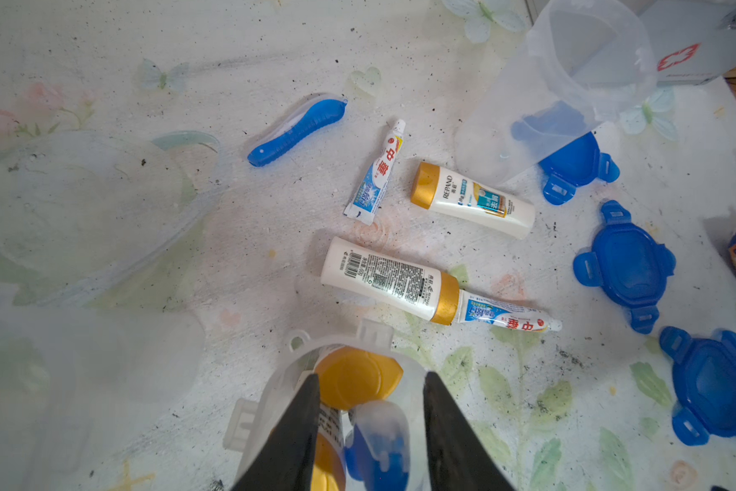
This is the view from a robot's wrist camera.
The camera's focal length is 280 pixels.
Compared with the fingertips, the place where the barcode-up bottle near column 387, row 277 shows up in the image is higher.
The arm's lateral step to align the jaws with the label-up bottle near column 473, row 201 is 90 millimetres to the right.
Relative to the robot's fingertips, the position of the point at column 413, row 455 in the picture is lower.
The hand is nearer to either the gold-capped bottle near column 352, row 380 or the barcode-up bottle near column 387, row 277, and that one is the gold-capped bottle.
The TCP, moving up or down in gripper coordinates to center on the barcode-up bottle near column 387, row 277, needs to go 46 millimetres down.
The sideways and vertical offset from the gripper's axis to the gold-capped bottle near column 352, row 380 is 10 millimetres to the left and 24 millimetres down.
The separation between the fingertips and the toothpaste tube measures 193 millimetres.
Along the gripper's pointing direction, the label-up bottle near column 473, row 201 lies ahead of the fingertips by 180 millimetres.
